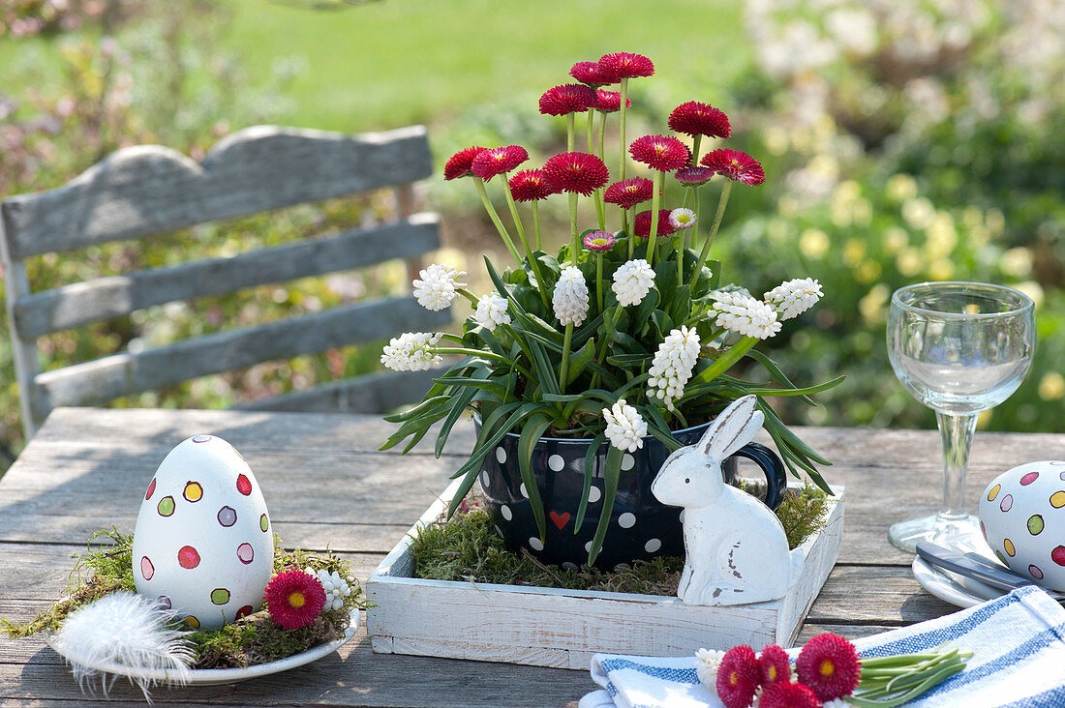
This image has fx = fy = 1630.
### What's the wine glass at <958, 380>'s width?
65 mm

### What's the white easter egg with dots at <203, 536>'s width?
65 mm

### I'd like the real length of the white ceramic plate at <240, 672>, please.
133 mm

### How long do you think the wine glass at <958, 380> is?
138 mm

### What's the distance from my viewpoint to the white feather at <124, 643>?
741 mm

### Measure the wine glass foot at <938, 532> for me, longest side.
53 mm

